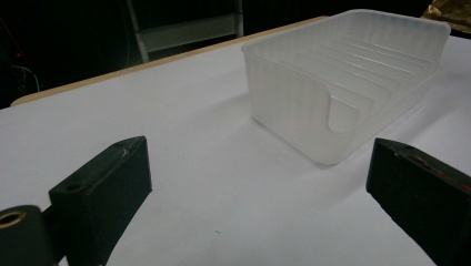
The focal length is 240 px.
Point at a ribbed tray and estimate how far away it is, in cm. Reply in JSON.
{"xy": [346, 78], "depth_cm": 28.8}
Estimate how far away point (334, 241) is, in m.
0.19
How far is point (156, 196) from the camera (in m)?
0.23
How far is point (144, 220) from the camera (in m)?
0.21
